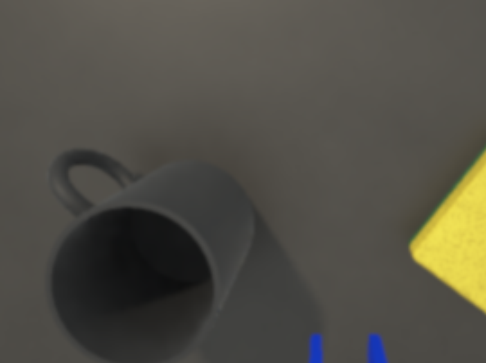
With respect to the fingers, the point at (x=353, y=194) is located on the right.
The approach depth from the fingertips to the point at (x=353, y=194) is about 8 in.
